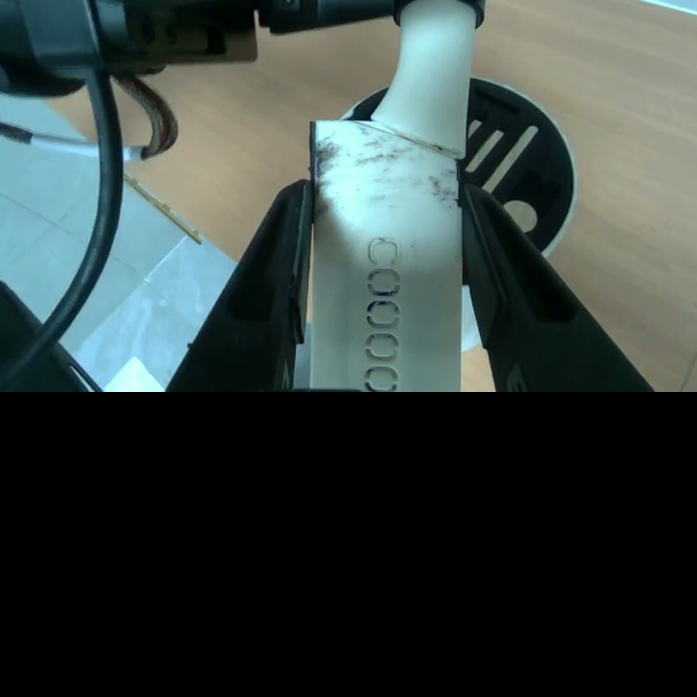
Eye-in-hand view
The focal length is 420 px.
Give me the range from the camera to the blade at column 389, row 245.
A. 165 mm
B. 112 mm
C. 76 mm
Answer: B. 112 mm
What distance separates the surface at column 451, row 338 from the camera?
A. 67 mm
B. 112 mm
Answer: B. 112 mm
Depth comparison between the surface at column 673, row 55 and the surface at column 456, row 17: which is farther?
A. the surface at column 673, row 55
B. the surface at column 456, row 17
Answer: A. the surface at column 673, row 55
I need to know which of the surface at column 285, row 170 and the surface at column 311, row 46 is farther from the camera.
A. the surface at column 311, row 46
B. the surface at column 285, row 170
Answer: A. the surface at column 311, row 46
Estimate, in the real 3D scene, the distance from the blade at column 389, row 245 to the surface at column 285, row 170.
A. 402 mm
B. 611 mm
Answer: A. 402 mm
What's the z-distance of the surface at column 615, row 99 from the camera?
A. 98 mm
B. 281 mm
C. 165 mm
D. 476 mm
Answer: D. 476 mm
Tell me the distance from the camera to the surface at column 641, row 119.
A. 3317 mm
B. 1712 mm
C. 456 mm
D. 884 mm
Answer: C. 456 mm
